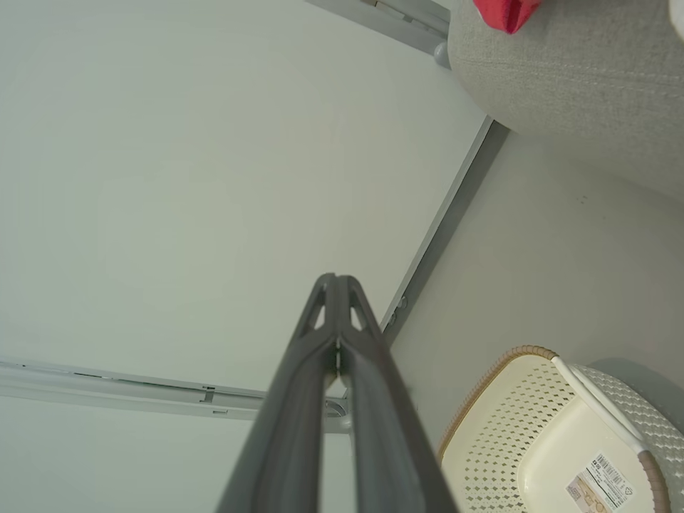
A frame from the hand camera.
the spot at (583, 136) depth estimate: 0.266 metres
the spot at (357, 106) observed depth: 0.681 metres
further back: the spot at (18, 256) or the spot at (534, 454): The spot at (18, 256)
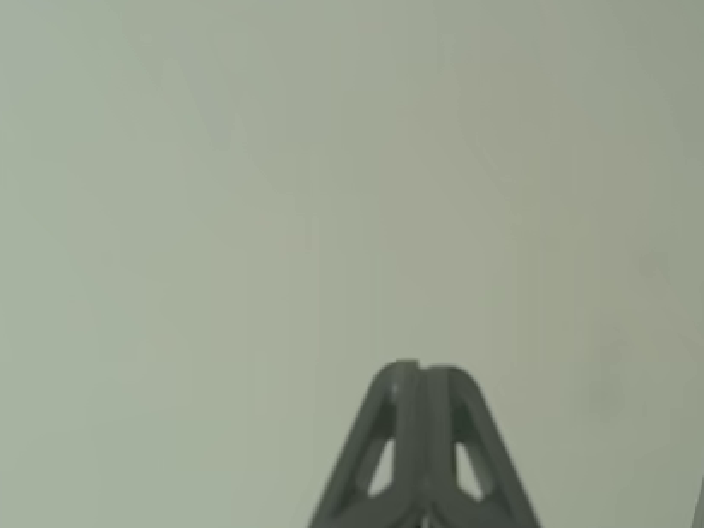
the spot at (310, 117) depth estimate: 0.741 metres
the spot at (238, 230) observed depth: 0.781 metres
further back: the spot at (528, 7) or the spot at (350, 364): The spot at (350, 364)
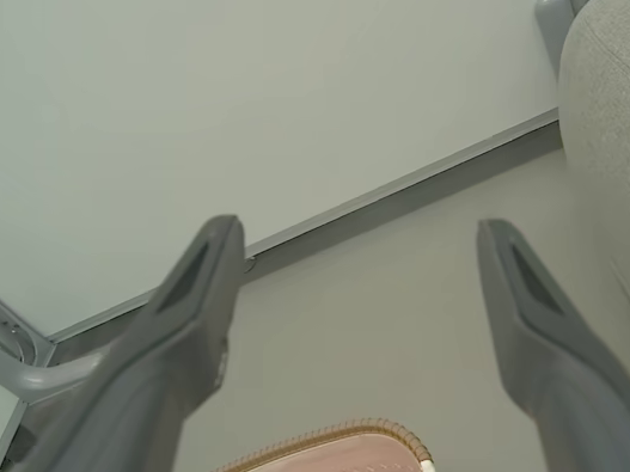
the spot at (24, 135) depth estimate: 0.810 metres
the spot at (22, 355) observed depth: 1.019 metres
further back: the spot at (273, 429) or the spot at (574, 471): The spot at (273, 429)
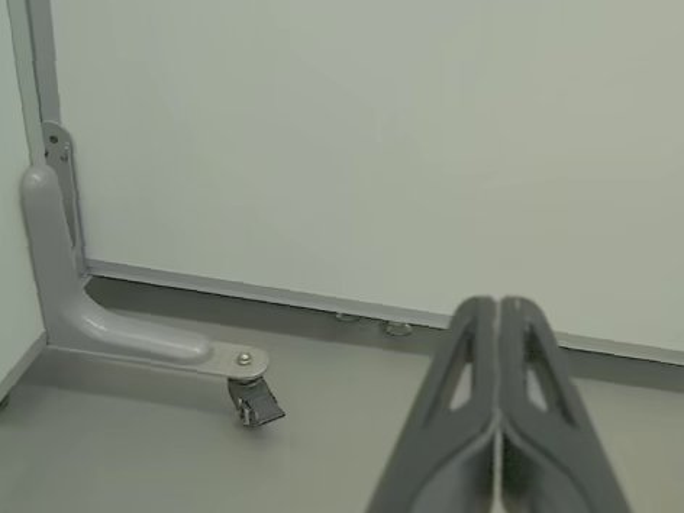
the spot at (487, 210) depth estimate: 0.759 metres
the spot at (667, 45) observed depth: 0.643 metres
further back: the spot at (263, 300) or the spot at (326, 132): The spot at (263, 300)
